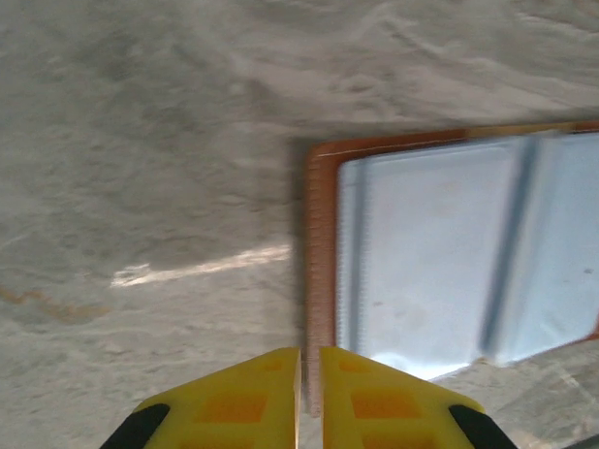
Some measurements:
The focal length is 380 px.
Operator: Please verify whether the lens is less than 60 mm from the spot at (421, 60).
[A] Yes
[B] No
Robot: B
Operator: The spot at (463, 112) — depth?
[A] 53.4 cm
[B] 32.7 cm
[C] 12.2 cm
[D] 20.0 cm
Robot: C
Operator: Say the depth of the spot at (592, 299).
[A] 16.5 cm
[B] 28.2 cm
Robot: A
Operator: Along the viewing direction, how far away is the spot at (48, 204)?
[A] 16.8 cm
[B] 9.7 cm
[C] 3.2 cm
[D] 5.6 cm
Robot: B
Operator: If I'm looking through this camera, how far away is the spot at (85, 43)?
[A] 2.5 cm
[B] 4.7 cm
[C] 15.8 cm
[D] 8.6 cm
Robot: D
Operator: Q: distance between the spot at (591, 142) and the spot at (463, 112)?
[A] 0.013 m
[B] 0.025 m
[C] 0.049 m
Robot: C
